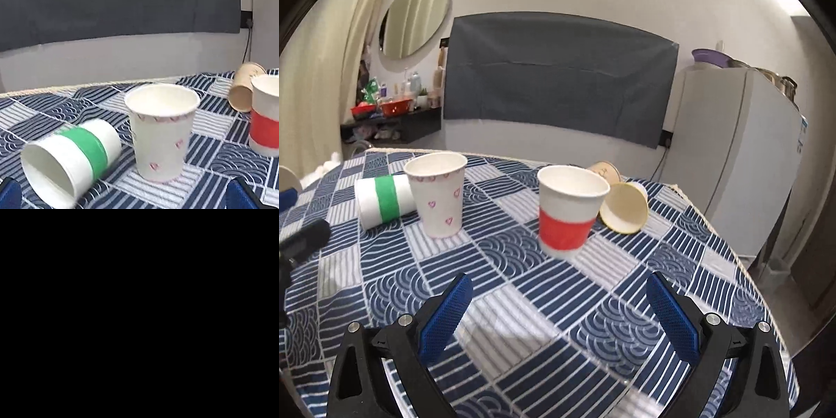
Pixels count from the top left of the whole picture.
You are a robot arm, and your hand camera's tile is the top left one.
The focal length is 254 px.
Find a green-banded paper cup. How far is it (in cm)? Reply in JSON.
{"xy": [70, 159], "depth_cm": 21.2}
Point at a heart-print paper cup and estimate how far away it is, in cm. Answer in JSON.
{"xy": [162, 130], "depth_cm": 22.8}
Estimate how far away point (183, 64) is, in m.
1.140
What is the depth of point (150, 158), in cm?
24.9
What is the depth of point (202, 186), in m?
0.256
